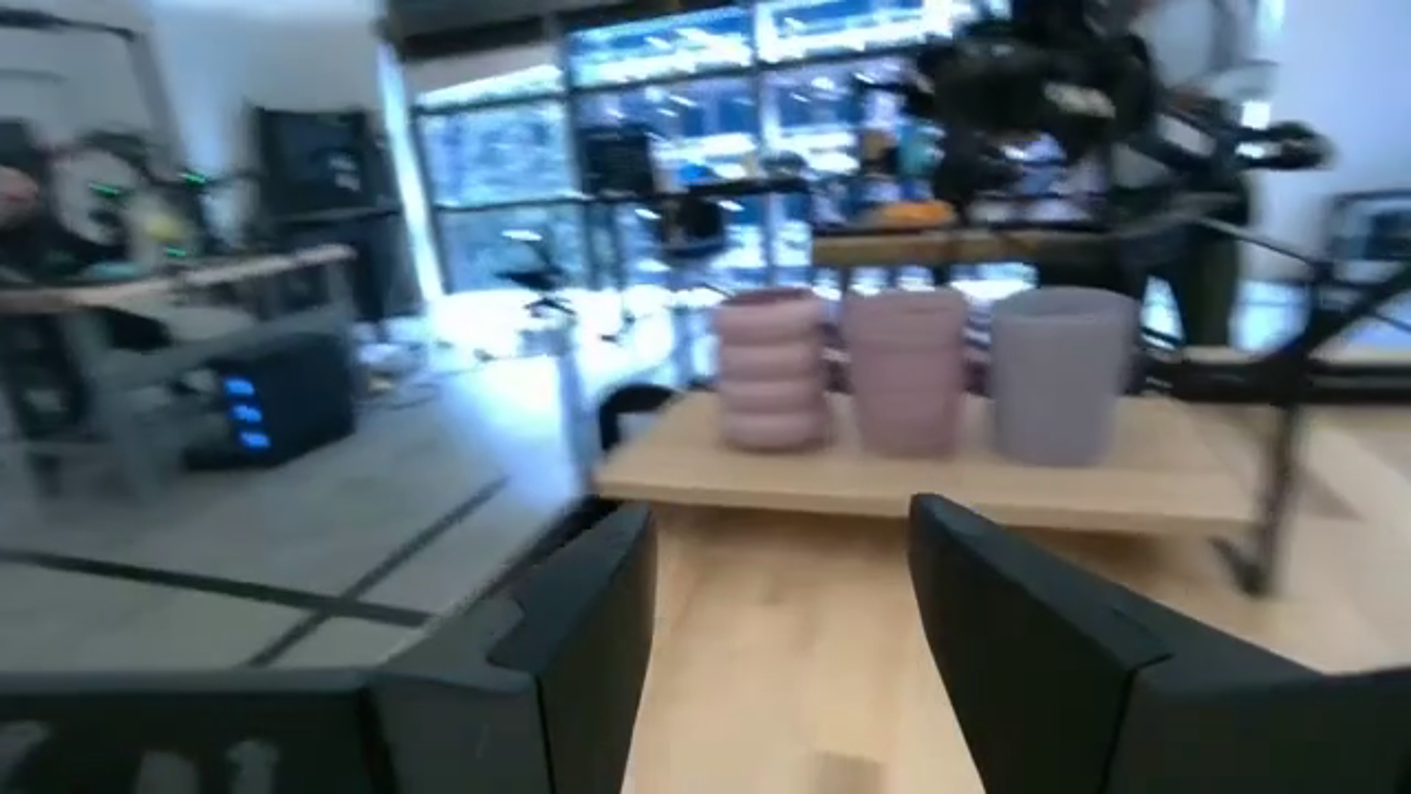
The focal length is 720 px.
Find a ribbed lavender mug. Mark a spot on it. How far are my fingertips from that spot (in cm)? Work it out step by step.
Where the fingertips would meet: at (779, 530), depth ≈ 11.0 cm
Ribbed lavender mug: at (1061, 327), depth ≈ 41.2 cm
Ahead = object depth - fingertip depth = 41.2 - 11.0 = 30.2 cm
Right of the fingertips ≈ 19.1 cm
Down from the fingertips ≈ -6.4 cm
Total distance = sqrt(ahead^2 + right^2 + down^2) = sqrt(30.2^2 + 19.1^2 + (-6.4)^2) = 36.3 cm
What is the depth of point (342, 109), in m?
4.051
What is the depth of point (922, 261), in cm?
195.4
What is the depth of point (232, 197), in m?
3.388
